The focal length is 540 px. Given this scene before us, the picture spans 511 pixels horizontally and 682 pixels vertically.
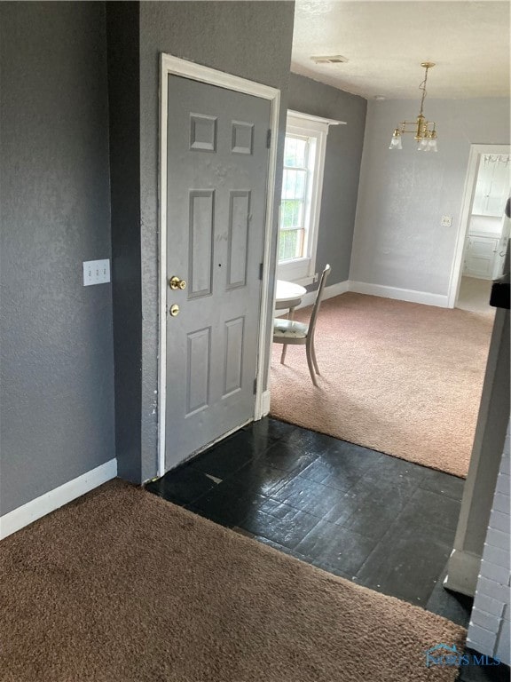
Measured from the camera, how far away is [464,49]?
12.7 ft

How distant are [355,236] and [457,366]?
3026 mm

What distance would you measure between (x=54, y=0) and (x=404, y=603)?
267 centimetres

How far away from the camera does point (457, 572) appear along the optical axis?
7.11ft

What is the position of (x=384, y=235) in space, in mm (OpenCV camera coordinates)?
(1705, -1388, 7113)

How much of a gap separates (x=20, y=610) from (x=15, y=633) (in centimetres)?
10

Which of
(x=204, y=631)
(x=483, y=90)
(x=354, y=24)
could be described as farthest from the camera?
(x=483, y=90)

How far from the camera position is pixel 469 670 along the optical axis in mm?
1814

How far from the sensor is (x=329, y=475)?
117 inches

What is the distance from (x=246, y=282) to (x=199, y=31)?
50.6 inches

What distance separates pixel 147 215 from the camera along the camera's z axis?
2.39 meters

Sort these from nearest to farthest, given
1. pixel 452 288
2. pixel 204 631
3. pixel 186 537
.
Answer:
1. pixel 204 631
2. pixel 186 537
3. pixel 452 288

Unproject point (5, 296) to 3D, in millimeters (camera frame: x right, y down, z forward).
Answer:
(-973, -174, 2098)

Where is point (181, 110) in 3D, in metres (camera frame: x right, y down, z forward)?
(-0.34, -1.05, 2.45)

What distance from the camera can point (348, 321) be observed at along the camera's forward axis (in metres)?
6.03

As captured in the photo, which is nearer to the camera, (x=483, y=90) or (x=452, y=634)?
(x=452, y=634)

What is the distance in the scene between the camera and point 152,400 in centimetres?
266

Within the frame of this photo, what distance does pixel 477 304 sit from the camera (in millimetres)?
7211

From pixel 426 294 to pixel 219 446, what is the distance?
4683mm

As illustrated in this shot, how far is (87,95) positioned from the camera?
88.0 inches

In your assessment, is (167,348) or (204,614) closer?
(204,614)

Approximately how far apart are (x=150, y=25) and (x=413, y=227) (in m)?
5.28

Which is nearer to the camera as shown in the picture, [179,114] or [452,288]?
[179,114]
